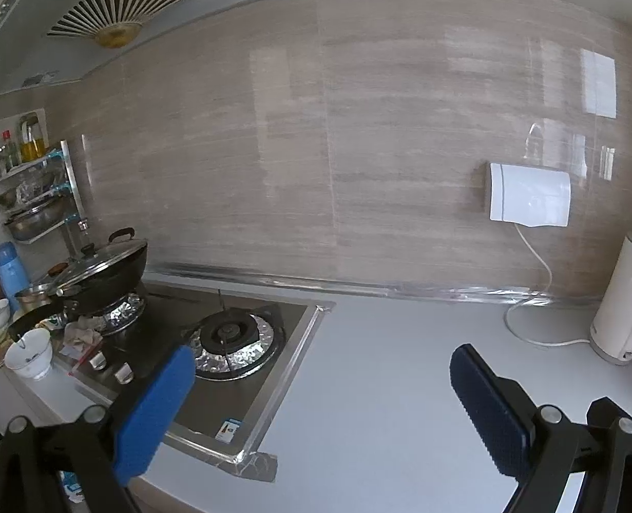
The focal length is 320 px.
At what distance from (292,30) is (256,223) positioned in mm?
469

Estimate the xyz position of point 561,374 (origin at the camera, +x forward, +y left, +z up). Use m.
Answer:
(0.431, -0.461, -0.219)

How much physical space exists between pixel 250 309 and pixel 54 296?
0.468 m

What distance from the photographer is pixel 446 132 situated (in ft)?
1.804

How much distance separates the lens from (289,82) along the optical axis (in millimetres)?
594

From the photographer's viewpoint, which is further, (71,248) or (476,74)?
(71,248)

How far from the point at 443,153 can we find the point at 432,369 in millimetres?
414

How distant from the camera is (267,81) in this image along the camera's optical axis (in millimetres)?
604

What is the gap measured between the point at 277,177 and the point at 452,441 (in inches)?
24.65

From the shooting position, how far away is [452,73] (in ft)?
1.613

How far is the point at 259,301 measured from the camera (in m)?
0.759

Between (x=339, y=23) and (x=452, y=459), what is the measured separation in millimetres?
782

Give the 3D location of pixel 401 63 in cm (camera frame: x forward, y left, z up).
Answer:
(51.4, -16.2, 37.4)

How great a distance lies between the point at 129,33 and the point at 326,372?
80.6 centimetres

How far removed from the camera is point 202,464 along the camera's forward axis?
1.222 feet

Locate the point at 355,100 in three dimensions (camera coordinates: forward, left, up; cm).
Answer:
(57.5, -7.8, 31.3)

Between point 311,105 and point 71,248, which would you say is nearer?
point 311,105

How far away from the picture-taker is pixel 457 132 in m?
0.542

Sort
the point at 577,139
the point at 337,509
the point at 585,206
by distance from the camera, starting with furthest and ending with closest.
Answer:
the point at 585,206
the point at 577,139
the point at 337,509

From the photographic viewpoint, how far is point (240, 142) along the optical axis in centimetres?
68.7

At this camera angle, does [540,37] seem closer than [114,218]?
Yes

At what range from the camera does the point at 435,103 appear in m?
0.531

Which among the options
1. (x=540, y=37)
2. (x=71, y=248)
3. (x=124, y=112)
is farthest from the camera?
(x=71, y=248)
